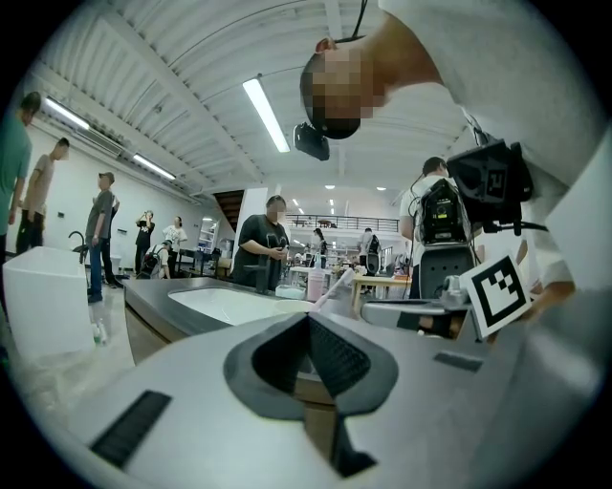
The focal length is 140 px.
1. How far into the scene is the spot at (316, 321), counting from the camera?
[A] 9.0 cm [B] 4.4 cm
A
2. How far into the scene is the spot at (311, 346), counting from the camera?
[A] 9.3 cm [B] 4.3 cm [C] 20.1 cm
A
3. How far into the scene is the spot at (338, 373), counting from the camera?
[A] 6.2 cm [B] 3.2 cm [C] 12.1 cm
A
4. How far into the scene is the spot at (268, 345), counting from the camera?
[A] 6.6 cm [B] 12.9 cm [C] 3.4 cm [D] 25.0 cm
A
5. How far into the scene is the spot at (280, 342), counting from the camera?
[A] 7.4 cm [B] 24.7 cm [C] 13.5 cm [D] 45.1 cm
A
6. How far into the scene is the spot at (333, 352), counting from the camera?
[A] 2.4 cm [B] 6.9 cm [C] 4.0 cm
B
